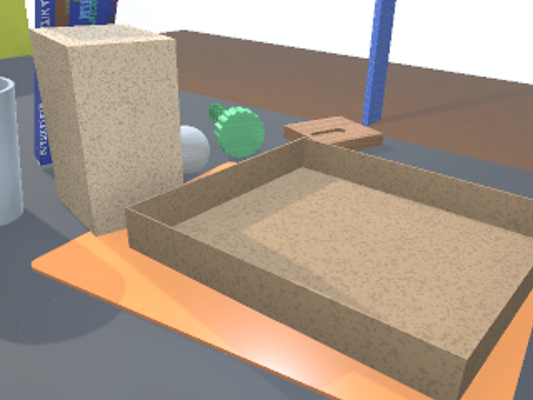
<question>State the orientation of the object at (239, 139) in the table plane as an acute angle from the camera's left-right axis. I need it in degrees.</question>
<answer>68</answer>
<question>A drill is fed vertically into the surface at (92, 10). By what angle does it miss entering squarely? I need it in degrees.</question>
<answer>58</answer>
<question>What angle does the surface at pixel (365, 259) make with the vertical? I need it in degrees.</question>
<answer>90</answer>
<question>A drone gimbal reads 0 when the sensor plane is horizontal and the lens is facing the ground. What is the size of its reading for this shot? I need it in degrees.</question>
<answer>65</answer>
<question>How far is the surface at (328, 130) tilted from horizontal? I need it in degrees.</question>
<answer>0</answer>
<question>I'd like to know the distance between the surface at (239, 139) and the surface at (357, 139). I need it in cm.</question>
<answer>12.7</answer>
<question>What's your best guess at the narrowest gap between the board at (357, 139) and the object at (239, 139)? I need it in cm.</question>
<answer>4.9</answer>
